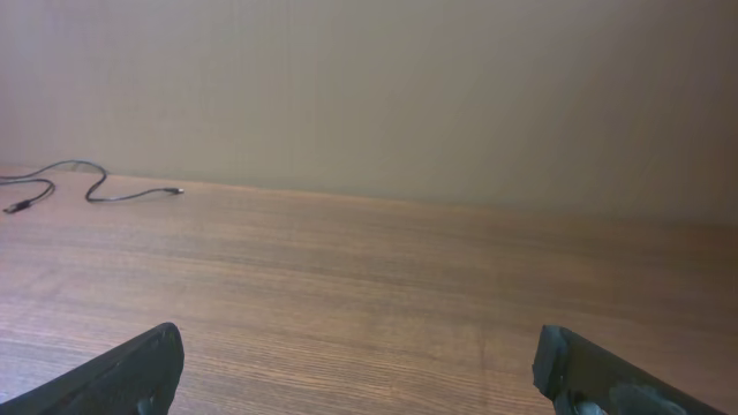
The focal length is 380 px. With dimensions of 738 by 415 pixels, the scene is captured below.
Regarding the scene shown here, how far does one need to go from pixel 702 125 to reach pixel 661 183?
0.315 feet

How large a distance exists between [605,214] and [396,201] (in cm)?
34.3

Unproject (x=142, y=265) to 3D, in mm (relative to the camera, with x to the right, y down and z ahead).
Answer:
(-265, 70, 441)

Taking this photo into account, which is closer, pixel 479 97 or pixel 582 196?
pixel 479 97

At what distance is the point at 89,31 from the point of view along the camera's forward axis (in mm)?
604

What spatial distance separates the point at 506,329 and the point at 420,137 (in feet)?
1.096

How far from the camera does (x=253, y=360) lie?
32.1 cm

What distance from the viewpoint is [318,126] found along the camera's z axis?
61.7 centimetres

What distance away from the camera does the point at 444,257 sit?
47.7 centimetres

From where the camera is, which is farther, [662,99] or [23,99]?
[23,99]

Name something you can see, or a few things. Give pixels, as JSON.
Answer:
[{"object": "distant cable", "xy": [127, 197]}]

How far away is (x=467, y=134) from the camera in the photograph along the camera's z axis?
58.8 cm

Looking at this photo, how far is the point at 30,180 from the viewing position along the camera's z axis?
0.663 m

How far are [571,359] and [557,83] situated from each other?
0.554m

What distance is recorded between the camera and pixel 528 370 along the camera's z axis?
320mm

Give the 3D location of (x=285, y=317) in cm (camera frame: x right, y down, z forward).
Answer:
(-7.9, 11.0, 36.9)

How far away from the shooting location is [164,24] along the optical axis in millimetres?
583

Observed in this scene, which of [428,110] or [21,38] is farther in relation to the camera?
[21,38]
